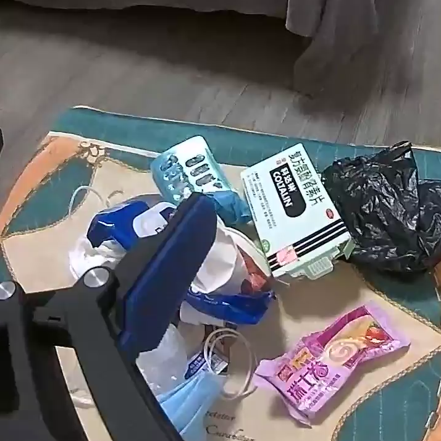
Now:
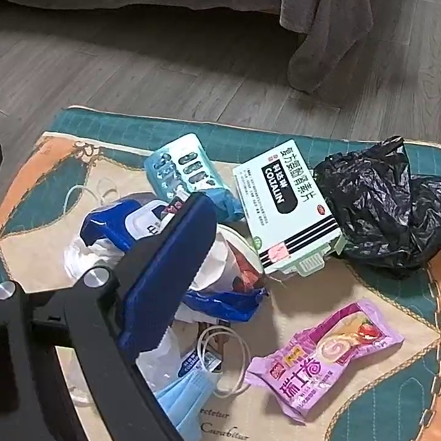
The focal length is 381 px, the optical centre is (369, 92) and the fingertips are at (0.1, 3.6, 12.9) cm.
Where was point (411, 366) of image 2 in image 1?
[417, 369]
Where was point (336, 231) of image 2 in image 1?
[345, 235]
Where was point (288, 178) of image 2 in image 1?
[297, 182]
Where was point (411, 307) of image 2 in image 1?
[417, 311]
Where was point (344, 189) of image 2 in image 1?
[353, 194]
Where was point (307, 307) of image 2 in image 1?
[315, 310]
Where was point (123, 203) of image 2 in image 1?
[131, 205]
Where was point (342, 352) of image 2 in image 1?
[350, 355]
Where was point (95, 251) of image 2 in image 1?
[101, 252]
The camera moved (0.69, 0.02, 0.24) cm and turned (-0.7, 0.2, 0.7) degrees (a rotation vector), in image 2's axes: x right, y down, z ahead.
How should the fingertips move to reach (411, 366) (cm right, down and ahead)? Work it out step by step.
Same point in image 1: (417, 369)
Lens distortion: too large to triangulate
Depth by eye ≈ 23.5 cm
Right of the camera ≈ 3.2 cm
Down from the camera ≈ 21.0 cm
Offset = (right, down, depth) − fingertips = (3.2, 21.0, 23.5) − (0.1, 3.6, 12.9) = (3.1, 17.4, 10.6) cm
Between the fingers? no
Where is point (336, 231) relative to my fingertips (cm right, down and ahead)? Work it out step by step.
Same point in image 1: (345, 235)
Lens distortion: small
With the camera's turn undone = (345, 235) rotated by (0.7, -0.2, -0.7) degrees = (345, 230)
Disparity in x = 345 − 336 = 9 px, too small to triangulate
Depth by eye ≈ 27.8 cm
Right of the camera ≈ -2.5 cm
Down from the camera ≈ 10.6 cm
Offset = (right, down, depth) − fingertips = (-2.5, 10.6, 27.8) − (0.1, 3.6, 12.9) = (-2.6, 7.0, 14.9) cm
Between the fingers? no
